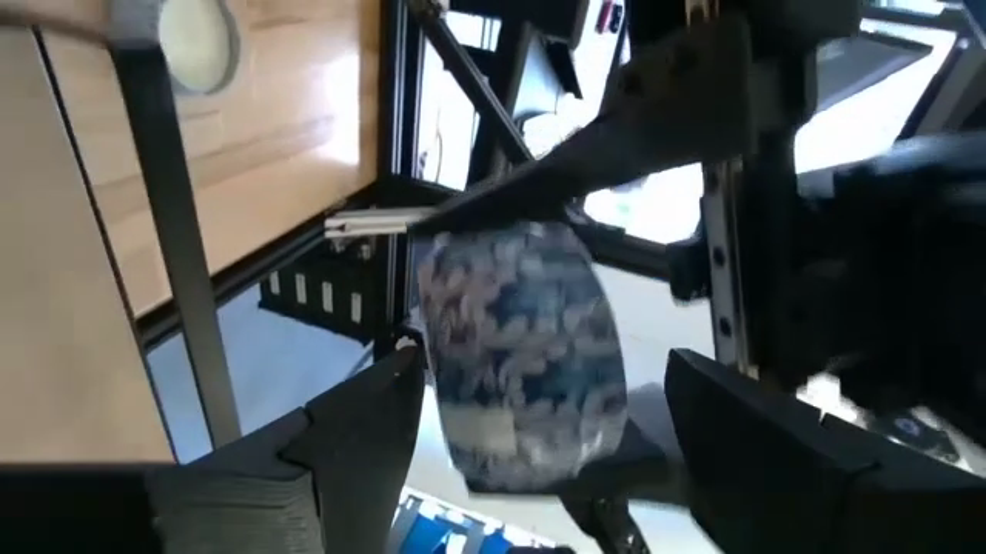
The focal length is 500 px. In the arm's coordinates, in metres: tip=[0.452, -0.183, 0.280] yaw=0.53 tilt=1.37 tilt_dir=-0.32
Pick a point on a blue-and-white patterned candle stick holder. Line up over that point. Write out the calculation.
Blue-and-white patterned candle stick holder: pixel (521, 353)
Going straight down, the gripper lands at: (164, 255)
Error right in the picture ≈ -0.002 m
Error up in the picture ≈ 0.015 m (measured in the arm's xy plane; from this camera angle, the point appears below the landing spot)
Picture right, in the arm's axes = (cos(yaw), sin(yaw)) = (cos(0.53), sin(0.53)) = (0.863, 0.506)
Picture up, in the arm's axes = (-sin(yaw), cos(yaw)) = (-0.506, 0.863)
Move = error right · picture right + error up · picture up = -0.002 · (0.863, 0.506) + 0.015 · (-0.506, 0.863) = (-0.009, 0.012) m
Goal = tip + move = (0.452, -0.183) + (-0.009, 0.012) = (0.443, -0.171) m
Distance to move = √((-0.009)² + 0.012²) = 0.015 m
Lined up before the move (within 0.02 m)? 0.015 < 0.02, so yes
